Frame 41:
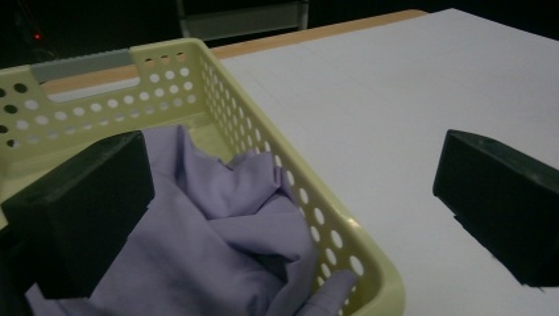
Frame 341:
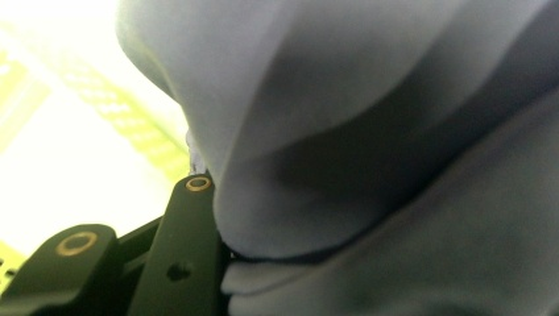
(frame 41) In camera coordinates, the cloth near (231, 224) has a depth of 0.138 m.
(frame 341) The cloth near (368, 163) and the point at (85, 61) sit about 0.274 m from each other.
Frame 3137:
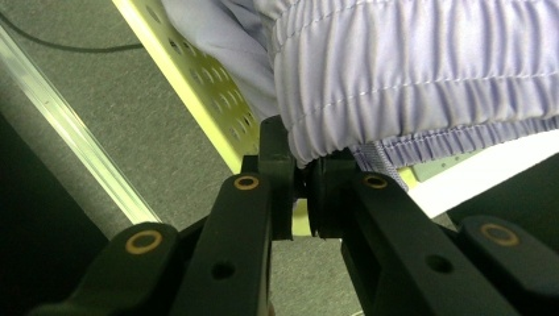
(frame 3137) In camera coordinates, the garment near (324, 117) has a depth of 0.080 m.
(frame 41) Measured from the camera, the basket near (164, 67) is 0.286 m away.
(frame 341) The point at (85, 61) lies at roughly 0.240 m from the camera.
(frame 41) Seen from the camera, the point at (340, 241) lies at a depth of 0.132 m.
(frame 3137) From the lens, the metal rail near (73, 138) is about 0.957 m away.
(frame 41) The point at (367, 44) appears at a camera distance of 0.495 m.
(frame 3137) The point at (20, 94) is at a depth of 0.923 m.
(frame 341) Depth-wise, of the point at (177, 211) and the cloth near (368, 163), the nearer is the cloth near (368, 163).
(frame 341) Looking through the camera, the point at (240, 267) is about 0.066 m away.
